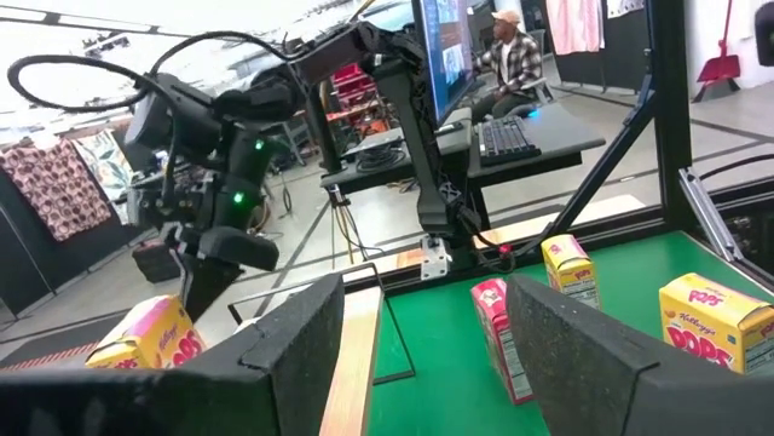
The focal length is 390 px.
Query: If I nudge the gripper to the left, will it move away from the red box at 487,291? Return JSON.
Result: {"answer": true}
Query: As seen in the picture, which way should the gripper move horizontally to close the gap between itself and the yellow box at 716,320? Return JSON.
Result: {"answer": "right"}
